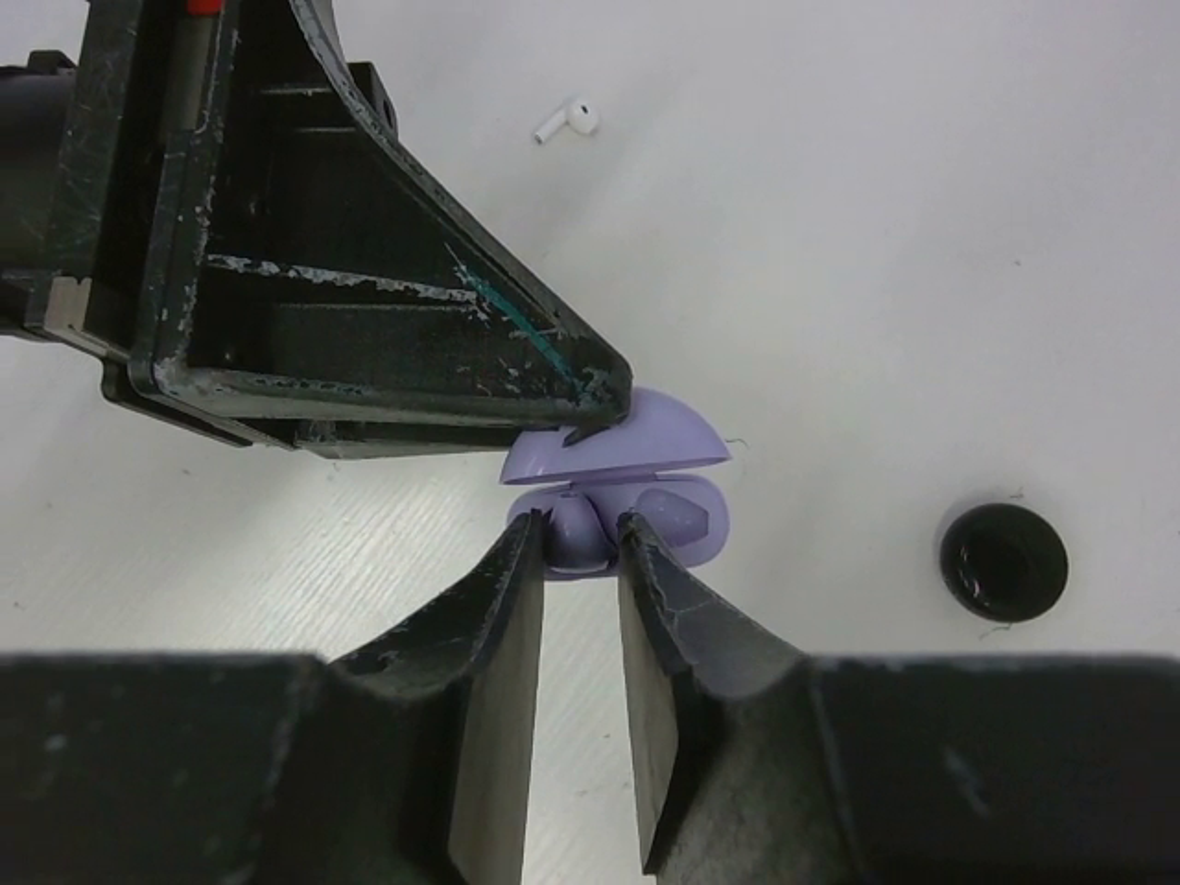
Q1. Look at the black disc. Is the lilac charging case seen at <609, 474> closer to the camera than that, or farther?
[A] farther [B] closer
A1. [B]

Q2. Direction in the image for moving the black disc to the white earbud? Select up or down.
[A] down [B] up
A2. [B]

Q3. Would the robot find the black disc too wide for its fingers, which open to 0.97 inches?
[A] No [B] Yes
A3. [B]

Q4. Keeping the black disc where it is, which way must the white earbud be moved to reach it, right or left?
[A] left [B] right
A4. [B]

Q5. If the robot picked up the black disc, would it need to carry it left or right to reach the lilac charging case seen at <609, 474>?
[A] left [B] right
A5. [A]

Q6. to bring the white earbud to the lilac charging case seen at <609, 474>, closer to camera or farther from camera?
[A] closer [B] farther
A6. [A]

Q7. If the robot picked up the white earbud, which way would it have to carry it in the image to reach the lilac charging case seen at <609, 474>, down or up?
[A] up [B] down
A7. [B]

